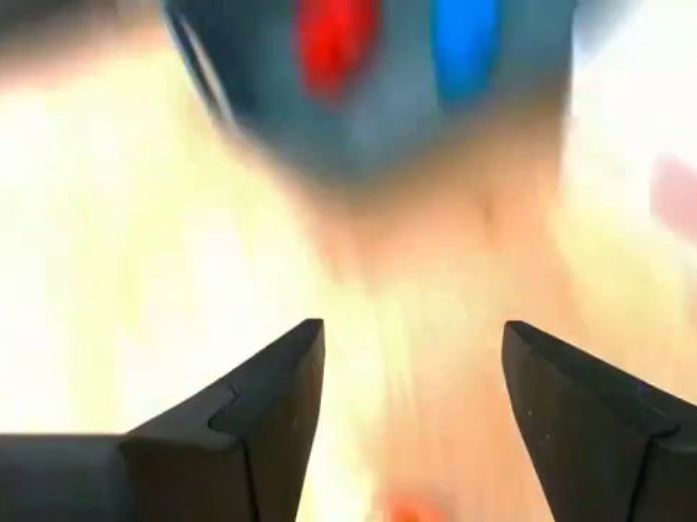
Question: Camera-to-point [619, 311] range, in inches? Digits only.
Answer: 8.0

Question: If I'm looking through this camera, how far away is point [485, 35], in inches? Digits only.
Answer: 9.3

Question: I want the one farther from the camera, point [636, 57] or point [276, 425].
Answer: point [636, 57]

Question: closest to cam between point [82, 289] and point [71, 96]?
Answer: point [82, 289]

